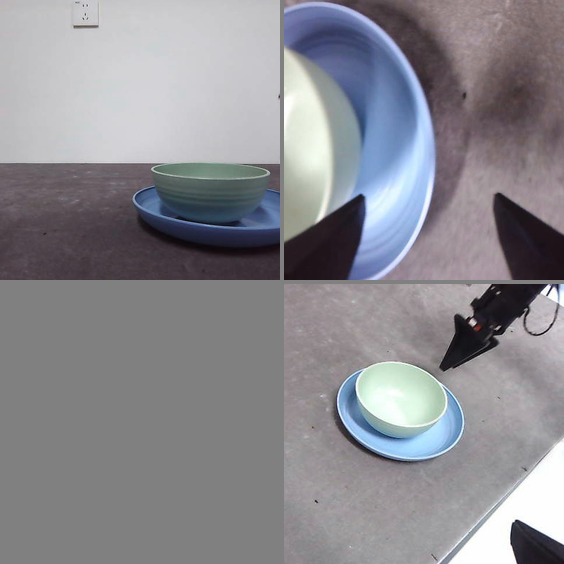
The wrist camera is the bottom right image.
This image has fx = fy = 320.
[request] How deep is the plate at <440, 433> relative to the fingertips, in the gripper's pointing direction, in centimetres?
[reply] Approx. 37.9 centimetres.
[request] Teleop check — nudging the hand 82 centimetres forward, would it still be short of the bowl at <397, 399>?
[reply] No.
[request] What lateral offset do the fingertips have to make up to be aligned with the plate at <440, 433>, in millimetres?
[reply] Roughly 75 millimetres right.
